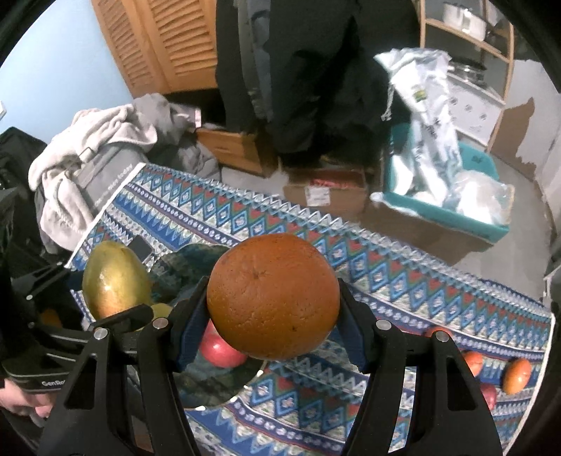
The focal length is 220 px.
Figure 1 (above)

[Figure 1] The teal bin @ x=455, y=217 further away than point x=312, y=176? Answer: No.
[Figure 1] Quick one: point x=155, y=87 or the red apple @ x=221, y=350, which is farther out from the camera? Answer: Point x=155, y=87.
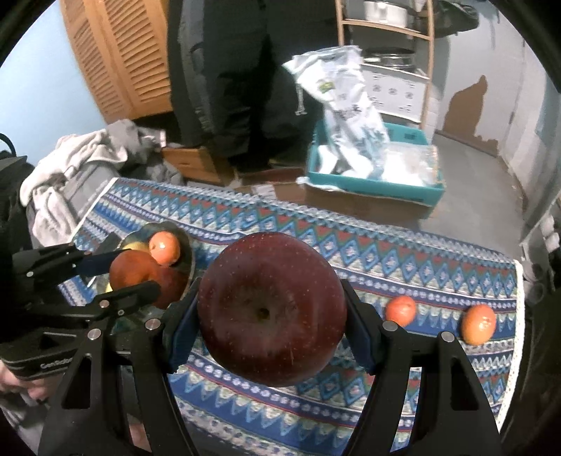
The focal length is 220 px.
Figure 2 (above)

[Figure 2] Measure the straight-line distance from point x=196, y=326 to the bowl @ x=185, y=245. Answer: 293 mm.
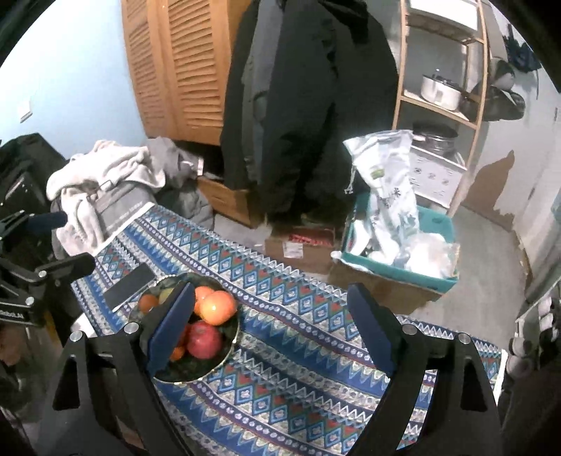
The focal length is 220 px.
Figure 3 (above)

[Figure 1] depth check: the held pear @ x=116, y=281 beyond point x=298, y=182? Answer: No.
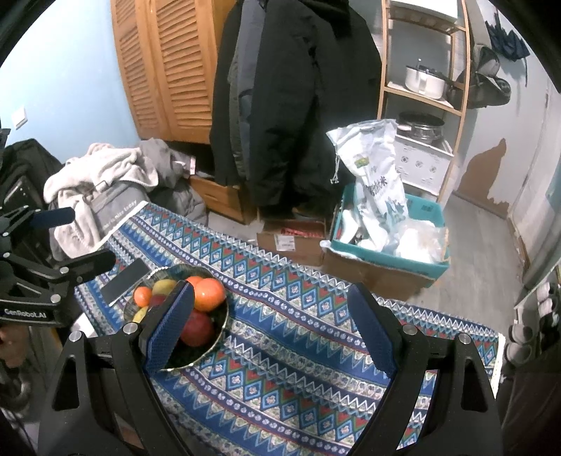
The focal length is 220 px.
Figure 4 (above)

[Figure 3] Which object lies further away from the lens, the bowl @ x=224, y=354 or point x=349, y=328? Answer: Point x=349, y=328.
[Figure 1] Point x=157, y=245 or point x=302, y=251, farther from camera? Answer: Point x=157, y=245.
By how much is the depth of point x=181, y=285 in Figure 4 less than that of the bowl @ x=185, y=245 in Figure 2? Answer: 256 mm.
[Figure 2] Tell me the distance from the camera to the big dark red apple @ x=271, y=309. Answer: 74 mm.
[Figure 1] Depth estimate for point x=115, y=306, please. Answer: 117 mm.
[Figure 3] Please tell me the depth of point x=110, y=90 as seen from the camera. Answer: 740 mm.
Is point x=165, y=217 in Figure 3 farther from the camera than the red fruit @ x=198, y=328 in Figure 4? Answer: Yes.
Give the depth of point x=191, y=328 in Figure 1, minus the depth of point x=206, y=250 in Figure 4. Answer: -438 mm.
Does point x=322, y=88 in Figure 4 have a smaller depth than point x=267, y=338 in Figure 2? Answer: No.
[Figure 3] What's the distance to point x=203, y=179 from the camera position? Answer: 1023 mm.
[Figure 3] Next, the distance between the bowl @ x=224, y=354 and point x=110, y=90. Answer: 1301 mm.
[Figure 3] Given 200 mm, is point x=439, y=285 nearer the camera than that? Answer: No.
